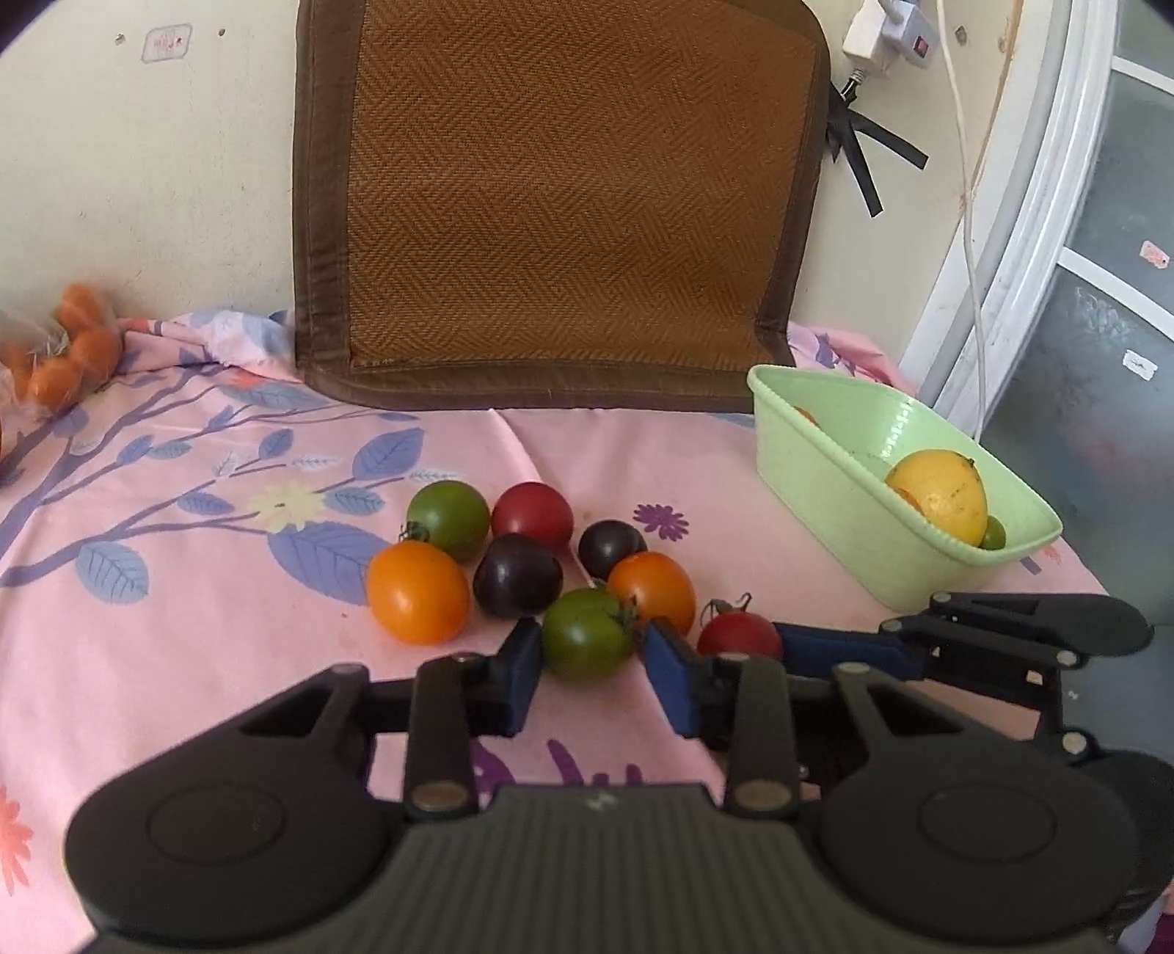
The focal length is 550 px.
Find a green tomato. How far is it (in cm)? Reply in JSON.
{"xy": [588, 633], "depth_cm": 14.7}
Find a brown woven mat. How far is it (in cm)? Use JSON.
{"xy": [558, 199], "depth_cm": 31.6}
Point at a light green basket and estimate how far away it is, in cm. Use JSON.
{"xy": [830, 485], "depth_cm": 23.9}
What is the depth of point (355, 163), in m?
0.258
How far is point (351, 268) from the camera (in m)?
0.299
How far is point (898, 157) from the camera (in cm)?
39.9
